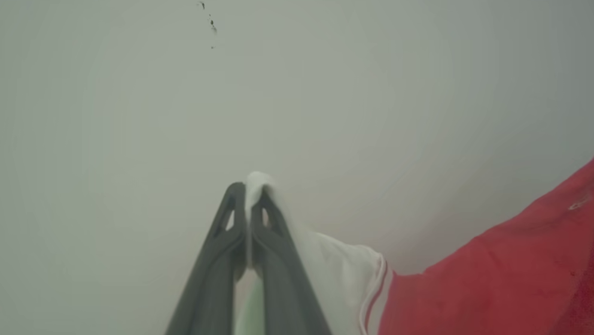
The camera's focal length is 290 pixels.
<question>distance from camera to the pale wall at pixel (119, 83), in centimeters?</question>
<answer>23.9 cm.</answer>
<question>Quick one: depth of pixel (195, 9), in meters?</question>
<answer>0.292 m.</answer>
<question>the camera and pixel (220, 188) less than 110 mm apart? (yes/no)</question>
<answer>No.</answer>
